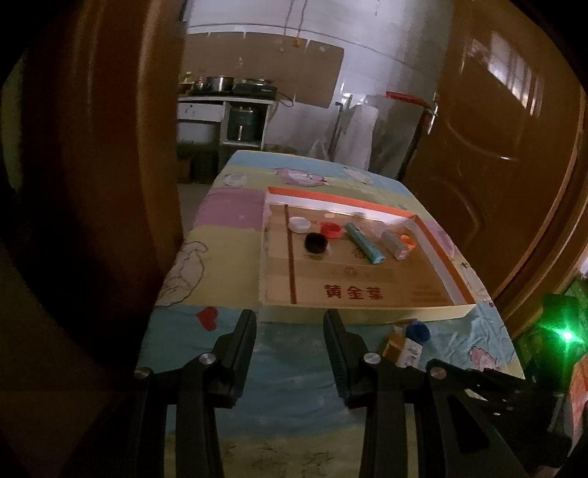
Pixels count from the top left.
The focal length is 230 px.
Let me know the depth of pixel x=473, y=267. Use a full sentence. Pixel x=473, y=267 is at a depth of 59 centimetres.
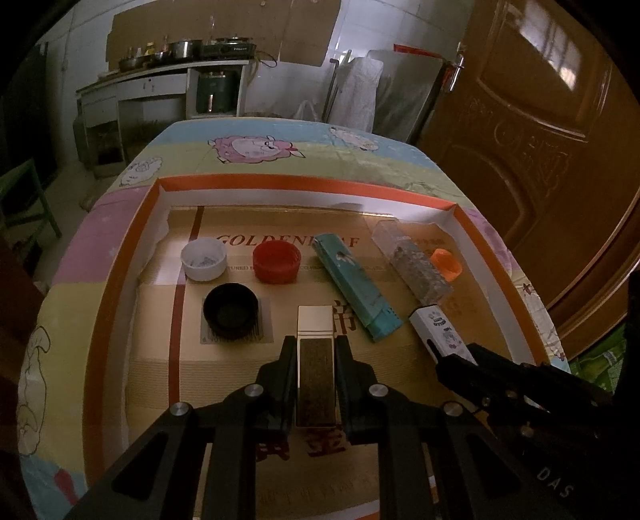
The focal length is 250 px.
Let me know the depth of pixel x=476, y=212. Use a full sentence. Pixel x=476, y=212 is at a depth of 33 centimetres.
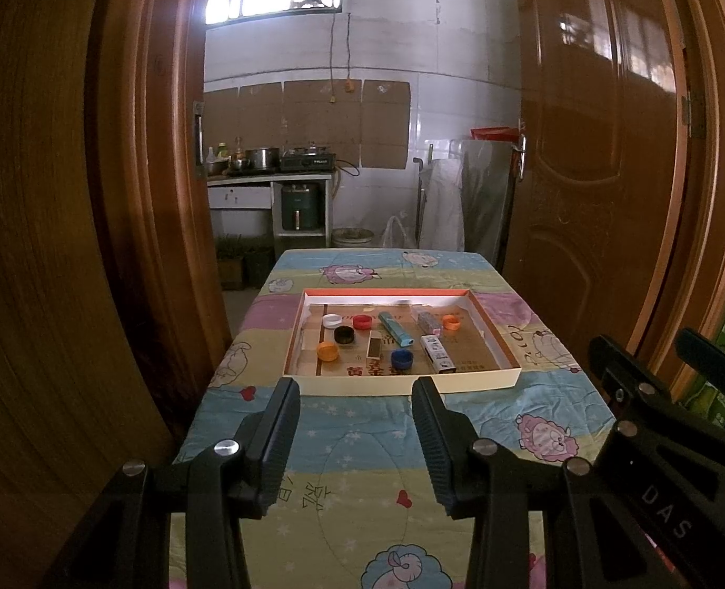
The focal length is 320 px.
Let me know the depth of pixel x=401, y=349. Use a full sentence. Pixel x=401, y=349 is at a depth of 44 centimetres.
